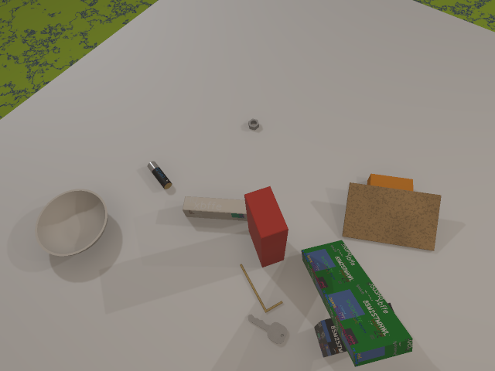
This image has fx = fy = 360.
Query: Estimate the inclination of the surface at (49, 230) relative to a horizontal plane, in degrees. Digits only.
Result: 49
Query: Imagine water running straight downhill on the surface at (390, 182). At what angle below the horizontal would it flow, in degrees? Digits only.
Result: 0
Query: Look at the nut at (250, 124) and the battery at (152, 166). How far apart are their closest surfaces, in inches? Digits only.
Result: 6.2
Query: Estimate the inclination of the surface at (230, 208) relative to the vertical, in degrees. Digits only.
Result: 89
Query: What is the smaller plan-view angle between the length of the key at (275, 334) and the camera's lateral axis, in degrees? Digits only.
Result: 29
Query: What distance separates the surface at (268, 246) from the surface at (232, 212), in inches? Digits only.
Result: 4.0
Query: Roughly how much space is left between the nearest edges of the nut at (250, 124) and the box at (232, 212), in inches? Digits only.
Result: 5.5
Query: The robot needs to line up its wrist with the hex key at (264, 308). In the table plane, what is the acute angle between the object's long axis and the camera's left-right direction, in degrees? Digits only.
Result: 62
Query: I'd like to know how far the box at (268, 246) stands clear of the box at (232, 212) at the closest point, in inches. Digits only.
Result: 0.5
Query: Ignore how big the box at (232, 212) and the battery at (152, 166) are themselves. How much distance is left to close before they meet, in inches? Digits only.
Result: 1.6
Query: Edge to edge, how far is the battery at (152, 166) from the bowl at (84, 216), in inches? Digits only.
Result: 3.2
